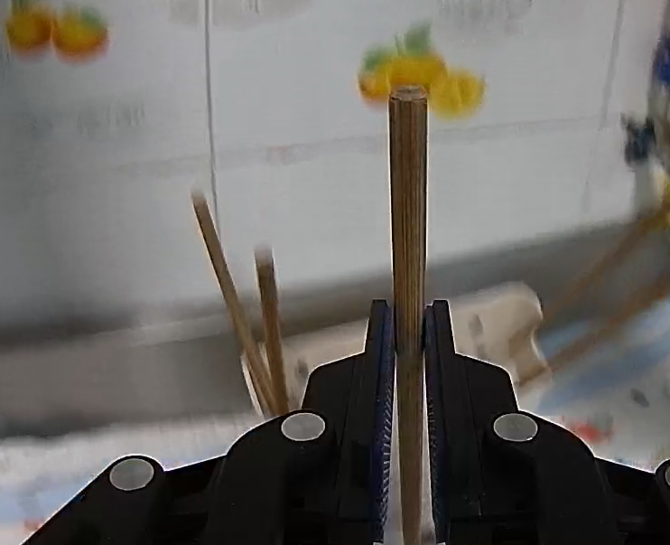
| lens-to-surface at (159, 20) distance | 11.5 inches. |
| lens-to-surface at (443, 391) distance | 3.7 inches. |
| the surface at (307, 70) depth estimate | 13.3 inches. |
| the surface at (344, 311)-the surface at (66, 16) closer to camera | The surface at (66, 16). |
